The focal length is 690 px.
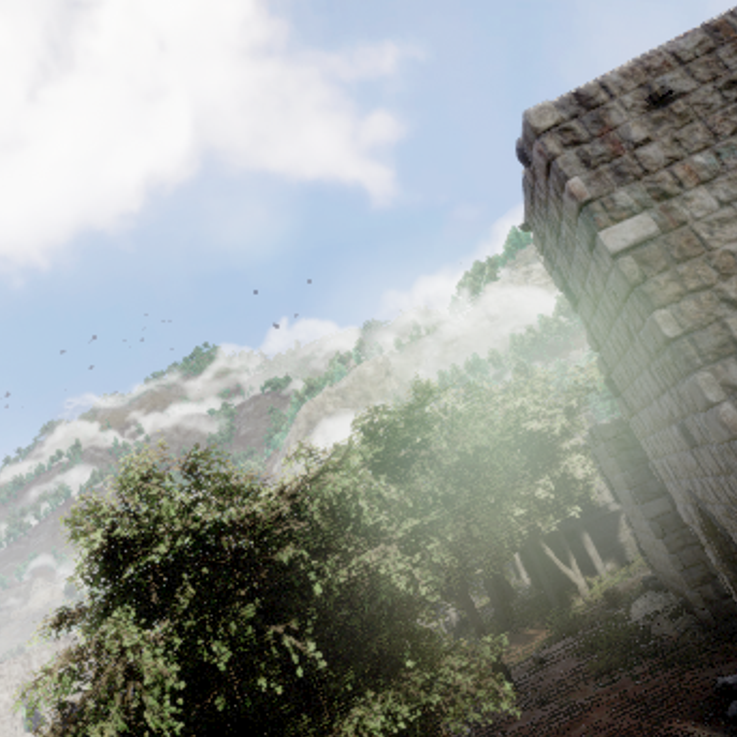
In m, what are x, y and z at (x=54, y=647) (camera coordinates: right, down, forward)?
(-19.81, 16.95, 44.72)

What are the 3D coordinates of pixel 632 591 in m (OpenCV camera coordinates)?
(8.14, 6.69, 24.04)

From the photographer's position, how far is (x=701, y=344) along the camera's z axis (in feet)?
29.2

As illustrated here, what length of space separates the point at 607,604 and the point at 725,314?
19.3m

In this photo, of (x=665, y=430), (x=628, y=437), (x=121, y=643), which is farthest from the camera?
(x=628, y=437)

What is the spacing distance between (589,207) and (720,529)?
5.60 m

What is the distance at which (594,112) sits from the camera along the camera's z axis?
9640 millimetres

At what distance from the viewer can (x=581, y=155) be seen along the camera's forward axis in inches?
377

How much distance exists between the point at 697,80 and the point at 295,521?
7.93 metres

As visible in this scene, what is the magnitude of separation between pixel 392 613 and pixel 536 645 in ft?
68.8

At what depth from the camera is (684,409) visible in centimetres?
1015

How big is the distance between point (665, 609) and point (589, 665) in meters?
3.55

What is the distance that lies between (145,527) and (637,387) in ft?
27.2

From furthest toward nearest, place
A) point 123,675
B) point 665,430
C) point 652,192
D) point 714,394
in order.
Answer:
1. point 665,430
2. point 652,192
3. point 714,394
4. point 123,675

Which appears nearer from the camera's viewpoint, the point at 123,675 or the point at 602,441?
the point at 123,675

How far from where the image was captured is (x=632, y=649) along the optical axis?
62.2 feet

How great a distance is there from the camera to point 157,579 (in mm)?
9128

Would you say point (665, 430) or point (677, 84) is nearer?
point (677, 84)

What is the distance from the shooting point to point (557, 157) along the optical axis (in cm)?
965

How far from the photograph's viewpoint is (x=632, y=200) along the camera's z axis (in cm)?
934

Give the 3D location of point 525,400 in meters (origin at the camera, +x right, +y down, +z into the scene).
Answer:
(5.76, 0.92, 27.13)

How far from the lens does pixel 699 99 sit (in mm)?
9378

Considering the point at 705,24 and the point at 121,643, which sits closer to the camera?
the point at 121,643
